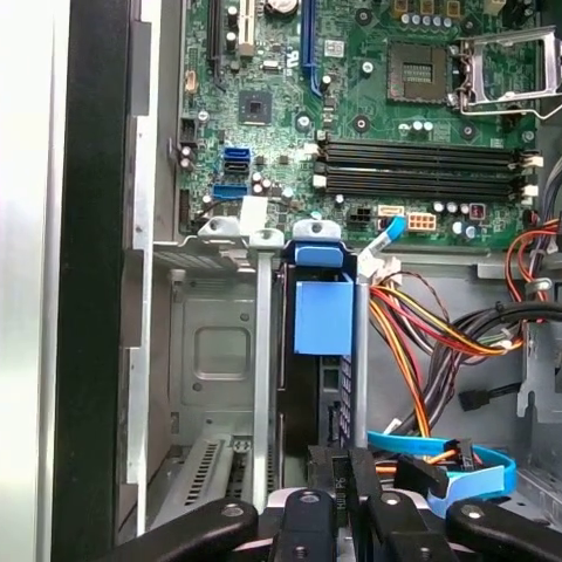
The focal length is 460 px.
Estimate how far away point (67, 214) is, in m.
0.14
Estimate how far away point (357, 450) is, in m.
0.14
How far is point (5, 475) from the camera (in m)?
0.31
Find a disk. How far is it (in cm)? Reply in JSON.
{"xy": [321, 316], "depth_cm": 16.6}
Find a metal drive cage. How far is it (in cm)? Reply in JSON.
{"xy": [211, 350], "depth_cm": 31.6}
